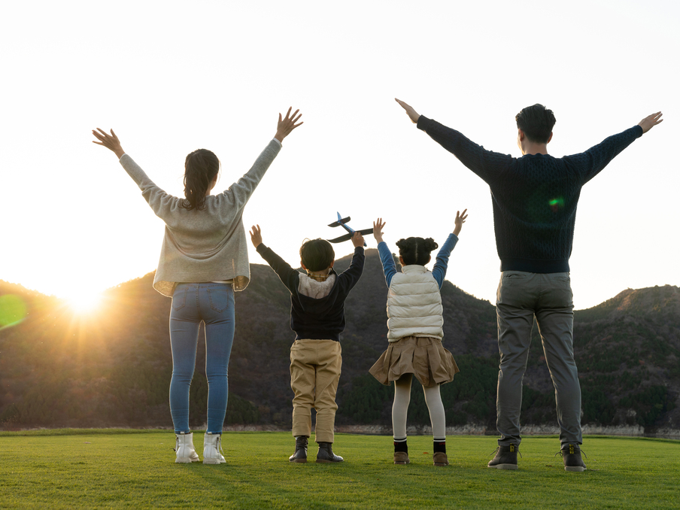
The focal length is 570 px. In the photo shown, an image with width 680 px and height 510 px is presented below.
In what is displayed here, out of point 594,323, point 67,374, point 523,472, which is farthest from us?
point 594,323

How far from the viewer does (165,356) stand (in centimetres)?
3033

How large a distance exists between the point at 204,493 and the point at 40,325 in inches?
1158

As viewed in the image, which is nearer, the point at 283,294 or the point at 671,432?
the point at 671,432

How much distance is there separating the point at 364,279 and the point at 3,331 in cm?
2608

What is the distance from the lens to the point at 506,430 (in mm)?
3764

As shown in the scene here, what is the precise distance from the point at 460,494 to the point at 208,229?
2309 mm

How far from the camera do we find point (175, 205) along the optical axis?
12.9 feet

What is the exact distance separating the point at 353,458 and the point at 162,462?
1.57m

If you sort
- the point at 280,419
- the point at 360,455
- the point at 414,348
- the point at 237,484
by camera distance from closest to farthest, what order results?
1. the point at 237,484
2. the point at 414,348
3. the point at 360,455
4. the point at 280,419

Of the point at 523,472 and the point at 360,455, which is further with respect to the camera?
the point at 360,455

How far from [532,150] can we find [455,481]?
232 cm

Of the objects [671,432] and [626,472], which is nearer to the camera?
[626,472]

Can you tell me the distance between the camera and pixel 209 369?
378 centimetres

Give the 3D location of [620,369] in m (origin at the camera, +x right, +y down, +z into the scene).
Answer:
(16.60, 6.79, 34.12)

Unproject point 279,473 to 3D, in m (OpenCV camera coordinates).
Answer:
(-0.34, 1.22, 3.17)

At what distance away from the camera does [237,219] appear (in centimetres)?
403

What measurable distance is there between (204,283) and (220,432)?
0.99 meters

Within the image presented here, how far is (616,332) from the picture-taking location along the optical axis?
37.0m

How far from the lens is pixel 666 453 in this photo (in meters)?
5.94

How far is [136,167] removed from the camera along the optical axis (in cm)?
415

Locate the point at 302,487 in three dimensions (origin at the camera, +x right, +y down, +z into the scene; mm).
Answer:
(-175, 1091, 2658)

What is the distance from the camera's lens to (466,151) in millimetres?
4000
